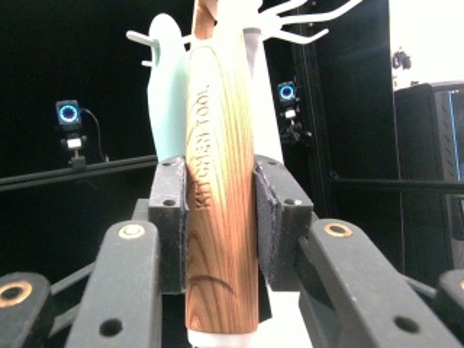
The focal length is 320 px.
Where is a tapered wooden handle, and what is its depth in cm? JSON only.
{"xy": [222, 253], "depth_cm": 9.1}
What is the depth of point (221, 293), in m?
0.090
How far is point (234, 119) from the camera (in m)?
0.105
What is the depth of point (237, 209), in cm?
9.4
